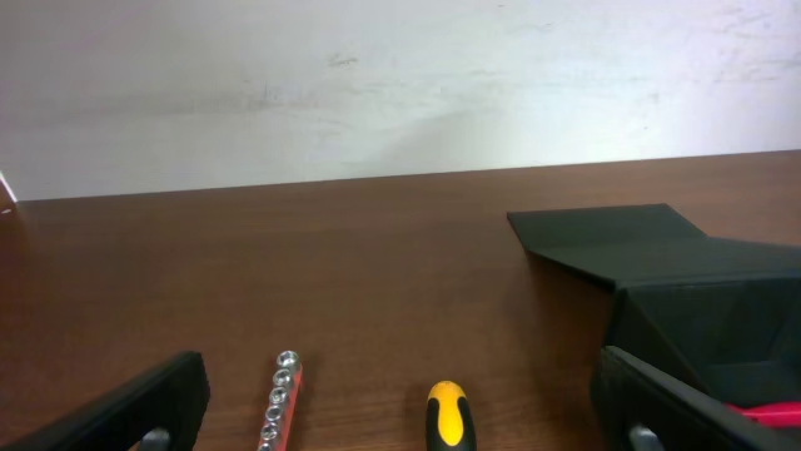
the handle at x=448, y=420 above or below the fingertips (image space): below
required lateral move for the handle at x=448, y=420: right
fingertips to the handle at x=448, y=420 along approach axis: 90 mm
